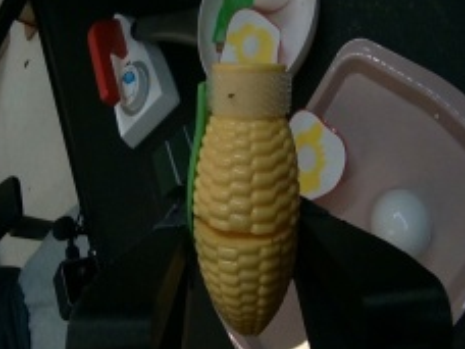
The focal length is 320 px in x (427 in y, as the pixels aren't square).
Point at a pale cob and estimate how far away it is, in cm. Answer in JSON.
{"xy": [247, 182], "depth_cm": 9.0}
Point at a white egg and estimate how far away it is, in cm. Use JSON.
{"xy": [398, 217], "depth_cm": 21.1}
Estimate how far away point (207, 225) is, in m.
0.098
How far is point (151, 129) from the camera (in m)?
0.356
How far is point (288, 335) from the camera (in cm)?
26.6
